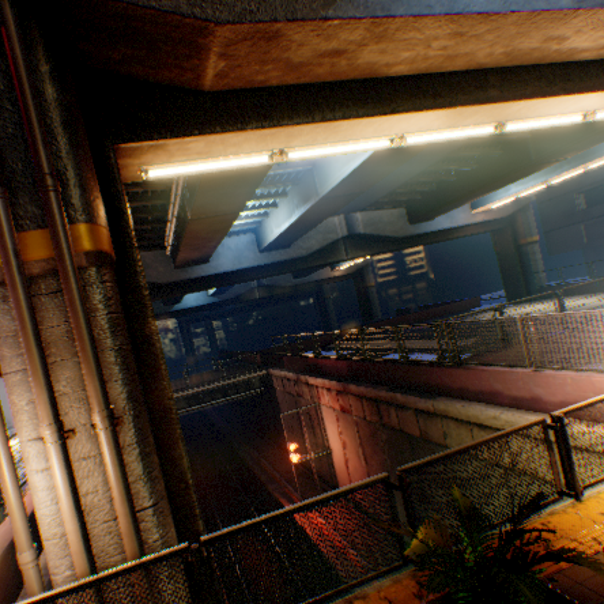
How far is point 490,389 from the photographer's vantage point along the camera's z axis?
10.9 metres

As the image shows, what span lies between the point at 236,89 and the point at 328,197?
39.3 feet

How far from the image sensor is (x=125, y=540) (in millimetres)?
4570

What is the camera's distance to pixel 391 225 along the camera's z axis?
3146 cm

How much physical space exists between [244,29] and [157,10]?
3.36ft

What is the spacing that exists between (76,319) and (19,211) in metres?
1.41

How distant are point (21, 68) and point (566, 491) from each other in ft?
28.1

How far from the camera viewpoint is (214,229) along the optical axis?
1882 centimetres

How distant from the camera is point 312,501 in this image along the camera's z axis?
197 inches

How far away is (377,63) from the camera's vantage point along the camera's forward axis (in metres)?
7.08

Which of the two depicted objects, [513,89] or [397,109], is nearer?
[397,109]

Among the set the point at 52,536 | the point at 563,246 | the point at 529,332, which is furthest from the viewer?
the point at 563,246

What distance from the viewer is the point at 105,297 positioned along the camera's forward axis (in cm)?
510

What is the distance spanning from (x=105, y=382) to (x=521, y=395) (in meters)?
8.94

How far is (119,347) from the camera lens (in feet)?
16.8

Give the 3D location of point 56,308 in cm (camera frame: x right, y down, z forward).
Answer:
(-289, 7, 488)

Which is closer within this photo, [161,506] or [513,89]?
[161,506]

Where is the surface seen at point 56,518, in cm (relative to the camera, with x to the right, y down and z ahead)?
(-283, 249, 465)

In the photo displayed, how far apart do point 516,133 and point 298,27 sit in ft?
64.0

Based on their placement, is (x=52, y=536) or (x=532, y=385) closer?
(x=52, y=536)

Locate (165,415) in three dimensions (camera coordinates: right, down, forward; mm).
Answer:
(-1937, 1602, 5899)

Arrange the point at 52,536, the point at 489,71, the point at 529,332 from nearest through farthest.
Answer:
the point at 52,536 → the point at 489,71 → the point at 529,332

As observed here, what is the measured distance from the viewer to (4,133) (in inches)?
188
